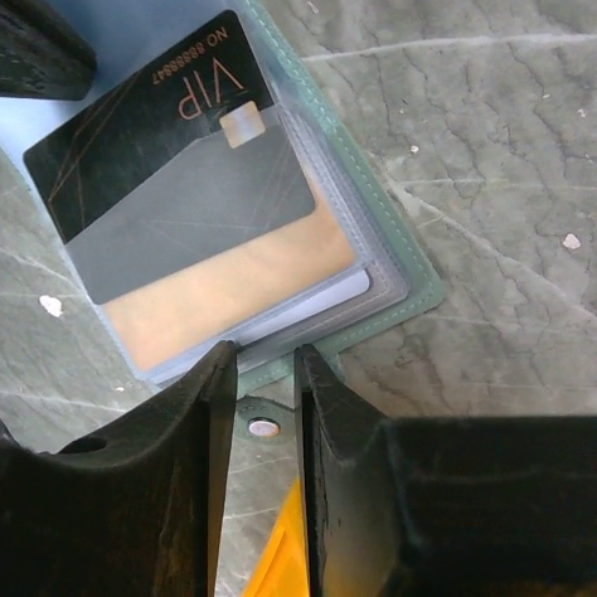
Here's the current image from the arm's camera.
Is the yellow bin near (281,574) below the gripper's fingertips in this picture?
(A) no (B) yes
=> B
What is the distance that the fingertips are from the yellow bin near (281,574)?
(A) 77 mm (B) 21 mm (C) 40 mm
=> A
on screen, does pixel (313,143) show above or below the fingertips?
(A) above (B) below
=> A
